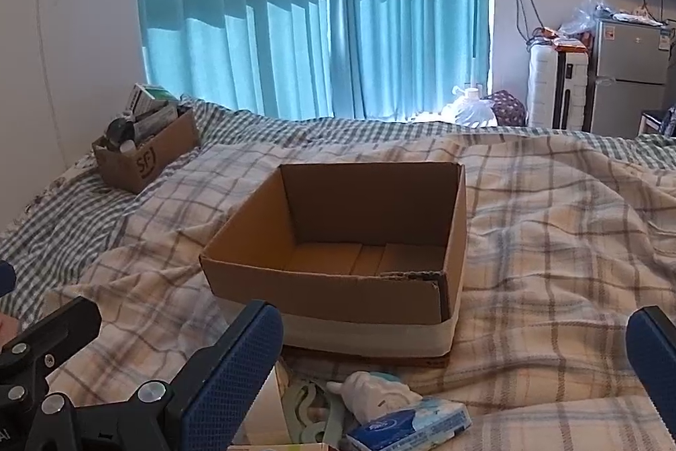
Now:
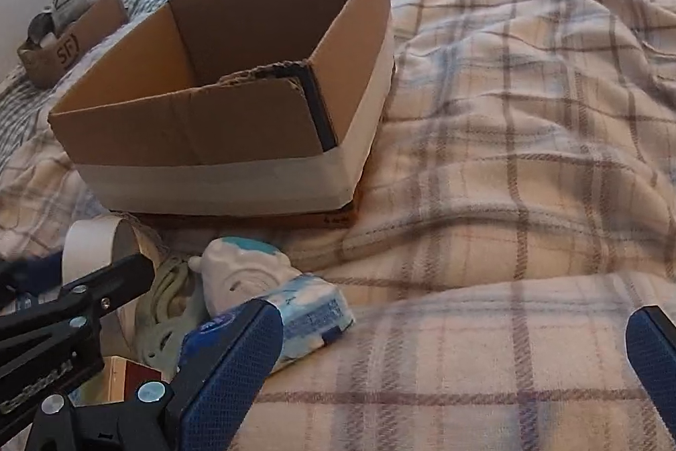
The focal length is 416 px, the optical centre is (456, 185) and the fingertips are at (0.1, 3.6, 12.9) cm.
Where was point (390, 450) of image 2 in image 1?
out of view
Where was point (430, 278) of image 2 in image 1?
[505, 401]
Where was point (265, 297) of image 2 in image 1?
[412, 410]
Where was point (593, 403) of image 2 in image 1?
out of view
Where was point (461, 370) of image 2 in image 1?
[535, 447]
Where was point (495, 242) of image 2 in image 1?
[544, 379]
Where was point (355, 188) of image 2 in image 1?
[451, 342]
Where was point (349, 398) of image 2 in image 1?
out of view
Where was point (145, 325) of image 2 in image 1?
[296, 427]
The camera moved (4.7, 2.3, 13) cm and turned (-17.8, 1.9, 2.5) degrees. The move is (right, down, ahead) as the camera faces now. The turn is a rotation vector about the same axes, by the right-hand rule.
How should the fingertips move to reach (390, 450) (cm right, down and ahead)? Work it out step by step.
Match in image 1: out of view, so can't triangulate
Depth ≈ 11.7 cm
Right of the camera ≈ -2.2 cm
Down from the camera ≈ 8.9 cm
From the fingertips = (right, down, depth) − fingertips = (-2.2, 8.9, 11.7) − (0.1, 3.6, 12.9) = (-2.3, 5.3, -1.2) cm
Between the fingers? no
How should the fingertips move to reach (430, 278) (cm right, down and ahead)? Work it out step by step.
Match in image 1: (505, 401)
Lens distortion: too large to triangulate
Depth ≈ 20.6 cm
Right of the camera = (x − centre x) × depth / focal length = (430 − 456) × 20.6 / 416 = -1.3 cm
Down from the camera = (y − centre y) × depth / focal length = (278 − 185) × 20.6 / 416 = 4.6 cm
From the fingertips = (right, down, depth) − fingertips = (-1.3, 4.6, 20.6) − (0.1, 3.6, 12.9) = (-1.4, 1.0, 7.7) cm
Between the fingers? no
